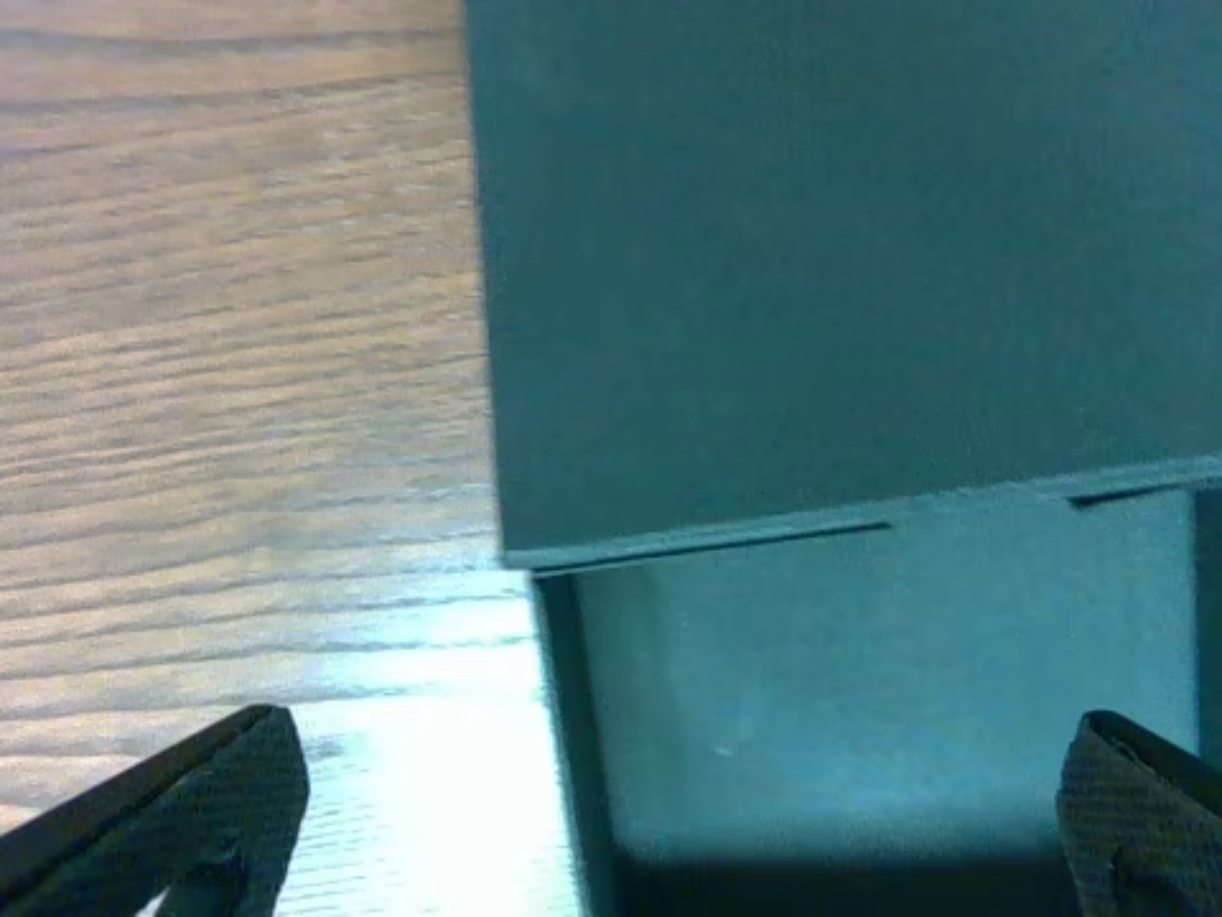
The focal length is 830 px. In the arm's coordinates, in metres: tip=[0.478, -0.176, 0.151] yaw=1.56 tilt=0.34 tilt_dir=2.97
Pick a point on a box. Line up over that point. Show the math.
Box: pixel (966, 419)
Where the gripper would land: (642, 510)
Gap right in the image: about 0.067 m
Gap up in the image: about 0.034 m
Image right, in the arm's axes = (cos(yaw), sin(yaw)) = (cos(1.56), sin(1.56)) = (0.011, 1.000)
Image up, in the arm's axes = (-sin(yaw), cos(yaw)) = (-1.000, 0.011)
Move = gap right * image right + gap up * image up = 0.067 * (0.011, 1.000) + 0.034 * (-1.000, 0.011) = (-0.033, 0.067) m
Target = tip + move = (0.478, -0.176) + (-0.033, 0.067) = (0.445, -0.109) m
Distance to move = sqrt((-0.033)^2 + 0.067^2) = 0.075 m
Lined up before the move (within 0.02 m)? 0.075 >= 0.02, so no
